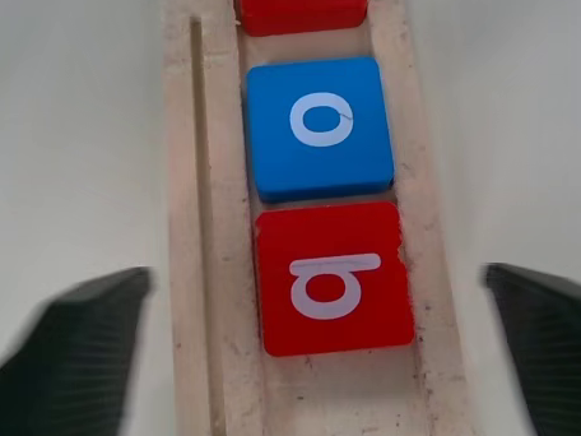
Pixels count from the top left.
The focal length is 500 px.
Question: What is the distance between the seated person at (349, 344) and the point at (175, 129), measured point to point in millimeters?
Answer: not in frame

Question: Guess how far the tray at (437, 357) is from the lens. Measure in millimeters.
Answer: around 104mm

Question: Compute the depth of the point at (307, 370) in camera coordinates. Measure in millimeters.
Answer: around 105mm

